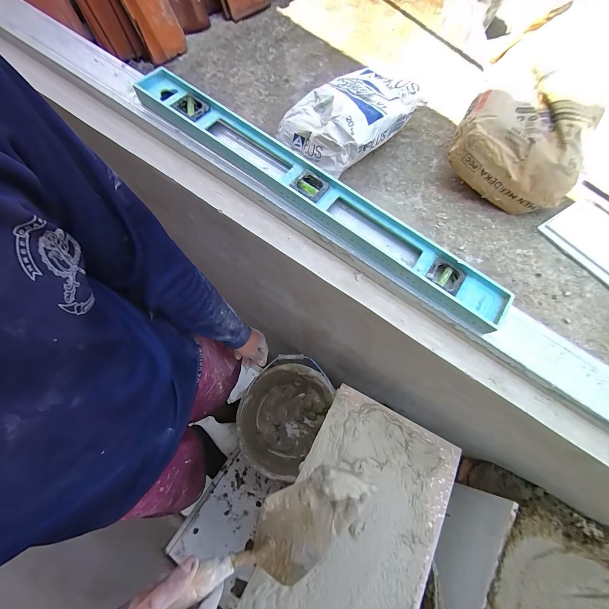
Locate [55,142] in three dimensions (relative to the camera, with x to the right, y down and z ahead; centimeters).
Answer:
(-19.8, -12.9, 21.8)

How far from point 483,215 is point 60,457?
100.5cm

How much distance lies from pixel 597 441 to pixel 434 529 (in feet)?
0.918

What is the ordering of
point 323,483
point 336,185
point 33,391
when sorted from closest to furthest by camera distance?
point 33,391 → point 323,483 → point 336,185

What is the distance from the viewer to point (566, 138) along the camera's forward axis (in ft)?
2.157

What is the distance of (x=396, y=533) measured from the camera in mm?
456

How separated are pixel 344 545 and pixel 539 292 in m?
0.726

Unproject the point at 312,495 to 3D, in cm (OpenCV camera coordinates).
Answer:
(1.1, 25.3, 36.2)

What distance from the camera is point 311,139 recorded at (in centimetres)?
75.3

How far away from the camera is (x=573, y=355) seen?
1.160ft

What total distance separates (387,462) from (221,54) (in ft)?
5.282

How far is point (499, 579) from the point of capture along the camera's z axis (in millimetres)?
426

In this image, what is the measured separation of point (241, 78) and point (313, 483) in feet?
4.585

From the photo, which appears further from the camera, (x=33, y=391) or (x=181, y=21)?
(x=181, y=21)

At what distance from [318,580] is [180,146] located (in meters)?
0.703

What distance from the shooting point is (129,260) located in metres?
0.350

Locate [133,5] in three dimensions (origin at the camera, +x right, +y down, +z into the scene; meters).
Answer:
(-0.627, -1.099, 1.005)

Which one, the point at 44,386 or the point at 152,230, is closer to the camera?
the point at 44,386

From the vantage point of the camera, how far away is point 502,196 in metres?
0.757

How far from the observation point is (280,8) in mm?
1394

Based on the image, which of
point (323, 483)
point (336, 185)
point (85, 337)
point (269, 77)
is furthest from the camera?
point (269, 77)

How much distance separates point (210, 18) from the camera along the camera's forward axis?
50.04 inches

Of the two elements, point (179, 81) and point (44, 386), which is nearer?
point (44, 386)
